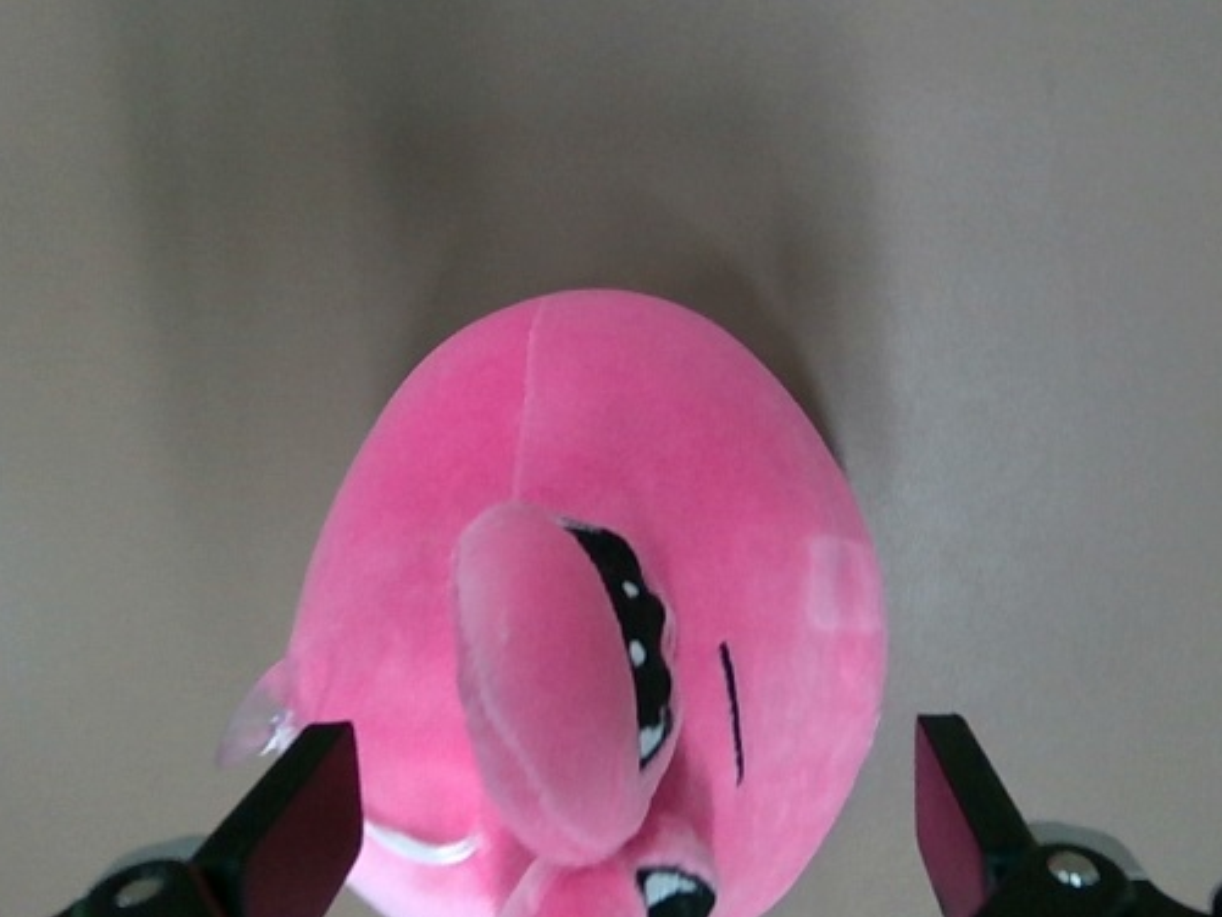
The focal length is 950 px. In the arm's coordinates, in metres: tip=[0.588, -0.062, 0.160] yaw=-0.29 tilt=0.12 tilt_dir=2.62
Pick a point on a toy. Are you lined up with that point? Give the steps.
Toy: pixel (586, 608)
Going straight down, the gripper lands at: (638, 735)
Gap right in the picture ≈ -0.009 m
Gap up in the picture ≈ 0.022 m
Picture right, in the arm's axes = (cos(yaw), sin(yaw)) = (cos(-0.29), sin(-0.29)) = (0.958, -0.286)
Picture up, in the arm's axes = (-sin(yaw), cos(yaw)) = (0.286, 0.958)
Move = gap right × picture right + gap up × picture up = -0.009 × (0.958, -0.286) + 0.022 × (0.286, 0.958) = (-0.002, 0.024) m
New position = tip + move = (0.588, -0.062) + (-0.002, 0.024) = (0.586, -0.038) m
Distance to move = √((-0.002)² + 0.024²) = 0.024 m
Lined up (within 0.02 m)? 0.024 ≥ 0.02, so no
